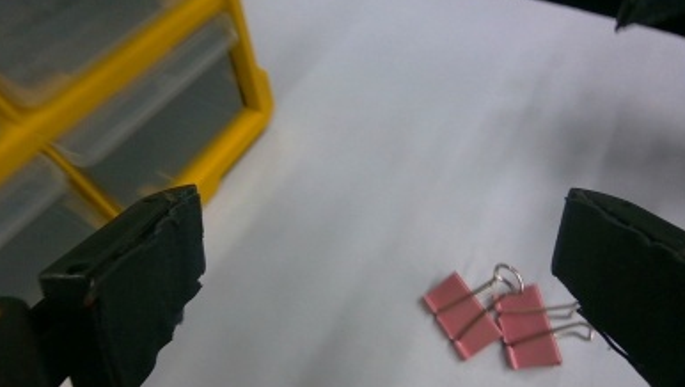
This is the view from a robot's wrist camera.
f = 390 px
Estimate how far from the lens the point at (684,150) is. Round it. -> I'd say 30cm.
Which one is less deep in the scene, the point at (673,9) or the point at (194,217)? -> The point at (194,217), I think.
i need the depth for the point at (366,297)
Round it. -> Its depth is about 24cm.
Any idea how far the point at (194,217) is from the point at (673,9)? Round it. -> Around 27cm.
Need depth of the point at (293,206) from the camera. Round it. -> The depth is 27cm.
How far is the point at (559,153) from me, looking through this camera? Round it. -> The point at (559,153) sits about 30cm away.
